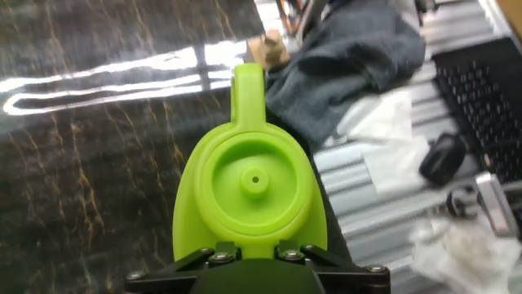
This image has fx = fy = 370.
quick one: does the black mouse move right or left to get to the grey cloth @ x=363, y=49? Return JSON.
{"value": "left"}

With respect to the picture, does the grey cloth @ x=363, y=49 head down or up to reach the black mouse? Return JSON.
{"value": "down"}

